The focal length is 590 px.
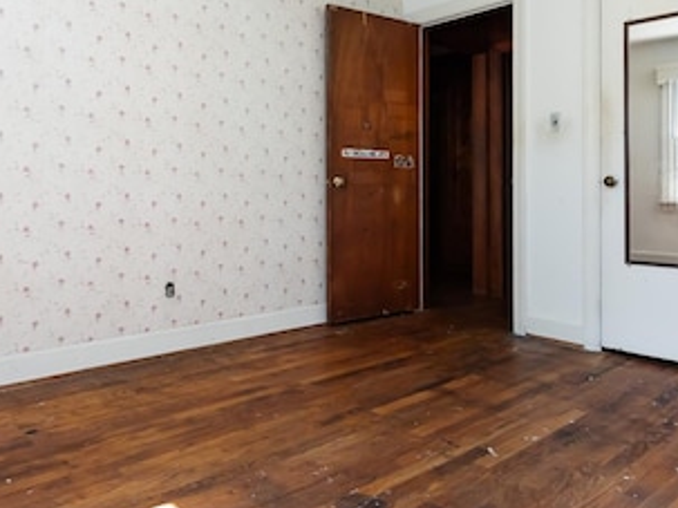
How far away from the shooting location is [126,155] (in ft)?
11.3

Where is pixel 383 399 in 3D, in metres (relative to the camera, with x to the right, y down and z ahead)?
(0.22, 0.67, 2.87)

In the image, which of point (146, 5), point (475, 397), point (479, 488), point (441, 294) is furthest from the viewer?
point (441, 294)

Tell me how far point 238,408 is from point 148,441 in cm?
45

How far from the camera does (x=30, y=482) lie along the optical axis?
7.04 ft

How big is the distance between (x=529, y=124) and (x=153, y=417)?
116 inches

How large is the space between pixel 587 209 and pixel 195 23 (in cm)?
277

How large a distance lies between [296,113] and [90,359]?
2.11m

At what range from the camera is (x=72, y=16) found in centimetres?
315

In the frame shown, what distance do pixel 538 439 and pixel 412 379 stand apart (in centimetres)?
87

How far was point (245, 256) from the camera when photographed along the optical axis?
4.05 metres

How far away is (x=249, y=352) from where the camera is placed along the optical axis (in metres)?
3.73

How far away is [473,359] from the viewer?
3520mm

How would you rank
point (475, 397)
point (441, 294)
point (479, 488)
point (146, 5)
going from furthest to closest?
1. point (441, 294)
2. point (146, 5)
3. point (475, 397)
4. point (479, 488)

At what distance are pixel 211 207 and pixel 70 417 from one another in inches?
61.6

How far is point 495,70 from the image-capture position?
5661 millimetres

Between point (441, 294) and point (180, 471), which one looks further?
point (441, 294)

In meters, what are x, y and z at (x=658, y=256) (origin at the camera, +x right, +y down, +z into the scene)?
(1.88, 0.00, 3.40)

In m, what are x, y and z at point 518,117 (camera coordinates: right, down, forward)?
(1.26, -0.97, 3.99)

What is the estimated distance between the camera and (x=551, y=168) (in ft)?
12.7

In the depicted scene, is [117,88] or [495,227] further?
[495,227]

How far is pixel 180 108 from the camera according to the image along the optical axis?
11.9 feet

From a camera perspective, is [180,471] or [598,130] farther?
[598,130]
